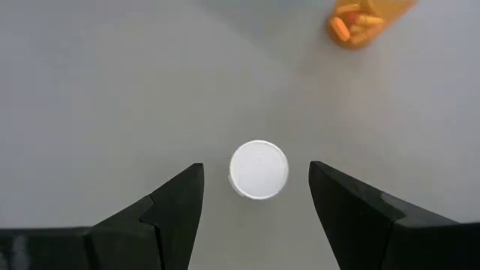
Which way, left or right in the camera's view, would the amber bottle near (360, 18) move if kicked on the side turned away from the white cap near (258, 170)?
Answer:
Left.
As the wrist camera sees it, which direction, left or right, brings the gripper toward contact with the amber bottle near (360, 18)?
Answer:
Right.
Suppose one were moved onto the camera's line of sight to the other, both keeping their distances. Which of the amber bottle near (360, 18) or the white cap near (258, 170) would be blocked?
Answer:
The amber bottle.
Does reaching the white cap near (258, 170) with the camera take a longer move than reaching the amber bottle near (360, 18)?
Answer:
No.
